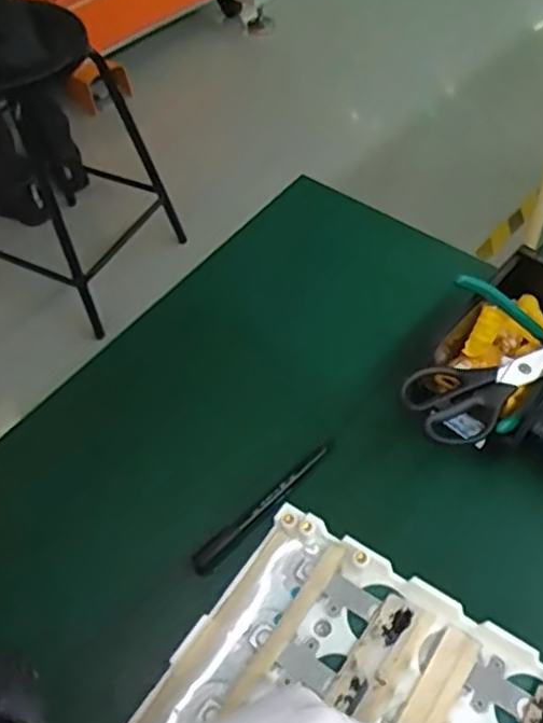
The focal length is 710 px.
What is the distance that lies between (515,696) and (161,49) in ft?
7.93

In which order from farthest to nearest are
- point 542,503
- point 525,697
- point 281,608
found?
1. point 542,503
2. point 281,608
3. point 525,697

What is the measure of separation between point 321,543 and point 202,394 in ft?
1.01

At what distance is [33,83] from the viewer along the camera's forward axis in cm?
142.4

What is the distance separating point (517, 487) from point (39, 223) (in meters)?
1.68

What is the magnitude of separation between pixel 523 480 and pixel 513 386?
0.08 m

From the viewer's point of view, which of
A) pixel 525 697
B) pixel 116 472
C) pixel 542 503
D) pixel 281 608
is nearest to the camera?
pixel 525 697

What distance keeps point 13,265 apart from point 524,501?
5.058 ft

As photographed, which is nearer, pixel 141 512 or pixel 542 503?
pixel 542 503

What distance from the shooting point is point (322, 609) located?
0.38 meters

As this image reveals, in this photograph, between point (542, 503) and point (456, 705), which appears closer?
point (456, 705)

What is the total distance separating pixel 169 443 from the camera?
671mm

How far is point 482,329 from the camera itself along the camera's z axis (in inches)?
24.12

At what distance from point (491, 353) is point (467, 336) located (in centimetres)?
4.0

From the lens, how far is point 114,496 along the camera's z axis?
2.241ft

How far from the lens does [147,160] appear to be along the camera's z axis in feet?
5.55

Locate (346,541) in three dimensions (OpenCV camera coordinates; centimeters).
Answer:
(4.1, 9.8, 38.5)

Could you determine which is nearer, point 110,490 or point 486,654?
point 486,654

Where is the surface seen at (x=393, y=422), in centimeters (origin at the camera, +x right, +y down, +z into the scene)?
(10.3, 5.2, 58.9)

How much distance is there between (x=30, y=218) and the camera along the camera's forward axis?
192.6cm

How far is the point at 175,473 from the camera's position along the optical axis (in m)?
0.69

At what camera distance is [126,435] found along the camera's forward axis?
0.67m

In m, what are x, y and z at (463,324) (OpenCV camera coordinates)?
(0.170, -0.032, 0.610)
